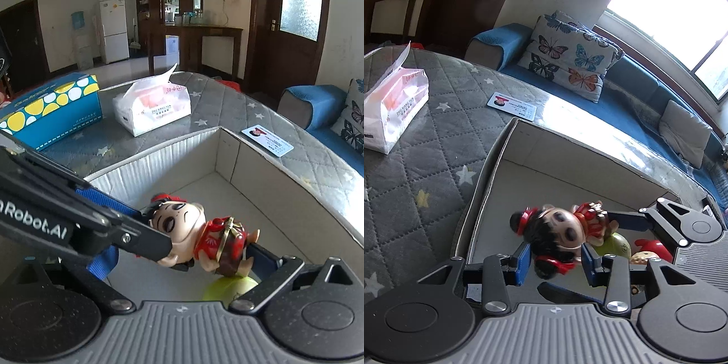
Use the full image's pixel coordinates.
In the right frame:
Work out how far the card at (511, 105) is from the camera's viewpoint. (in cm) Format: JSON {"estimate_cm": 35.6}
How much distance lies between the red outfit at (596, 226) and the grey quilted table at (401, 182), point to point (cm)? Format: JSON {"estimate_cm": 21.5}
Is the surface at (707, 225) or is the grey quilted table at (401, 182) the farther one from the camera? Format: JSON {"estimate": "grey quilted table at (401, 182)"}
Is the surface at (448, 163) nearer to the camera than the surface at (428, 228), or the other way round? Format: JSON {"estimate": "surface at (428, 228)"}
Need to know if the red outfit at (596, 226) is further from the camera than the surface at (477, 131). Format: JSON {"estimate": false}
Which is more close to camera, the surface at (691, 61) or the red toy at (652, 249)? Format: JSON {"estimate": "red toy at (652, 249)"}
